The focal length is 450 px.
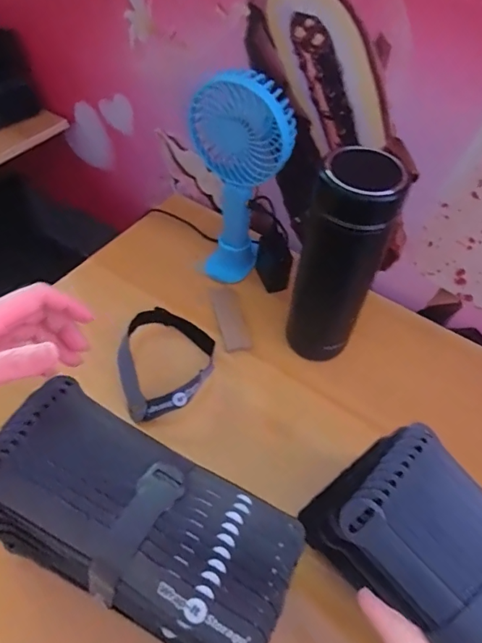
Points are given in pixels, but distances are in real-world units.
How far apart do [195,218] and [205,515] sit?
42.8 centimetres

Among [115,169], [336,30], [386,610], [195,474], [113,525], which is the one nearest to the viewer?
[386,610]

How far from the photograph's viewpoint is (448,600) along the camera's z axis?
0.858ft

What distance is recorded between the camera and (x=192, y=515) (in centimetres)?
27.8

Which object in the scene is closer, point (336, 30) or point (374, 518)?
point (374, 518)

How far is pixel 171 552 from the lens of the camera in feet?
0.866

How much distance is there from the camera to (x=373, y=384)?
0.469 meters

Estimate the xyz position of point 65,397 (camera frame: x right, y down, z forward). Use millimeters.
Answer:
(-122, 53, 311)

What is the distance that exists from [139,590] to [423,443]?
0.199m

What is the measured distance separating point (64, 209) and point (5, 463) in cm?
66.3

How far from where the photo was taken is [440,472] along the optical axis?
293 millimetres

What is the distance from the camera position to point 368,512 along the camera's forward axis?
0.904 feet

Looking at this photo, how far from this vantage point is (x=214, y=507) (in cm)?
28.3

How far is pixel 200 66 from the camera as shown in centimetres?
50.3

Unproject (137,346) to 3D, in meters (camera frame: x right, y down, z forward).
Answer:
(-0.110, 0.027, 0.478)

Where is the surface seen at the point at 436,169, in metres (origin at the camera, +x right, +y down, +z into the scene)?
(0.192, -0.148, 0.438)

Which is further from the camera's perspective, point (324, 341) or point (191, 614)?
point (324, 341)

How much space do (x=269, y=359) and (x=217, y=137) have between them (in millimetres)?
232

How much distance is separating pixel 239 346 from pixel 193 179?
11.11 inches

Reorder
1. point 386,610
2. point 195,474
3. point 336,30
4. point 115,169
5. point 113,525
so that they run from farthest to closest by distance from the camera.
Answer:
point 115,169
point 336,30
point 195,474
point 113,525
point 386,610

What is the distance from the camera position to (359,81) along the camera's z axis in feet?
1.391

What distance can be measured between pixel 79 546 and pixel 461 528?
9.17 inches

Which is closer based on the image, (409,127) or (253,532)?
(253,532)
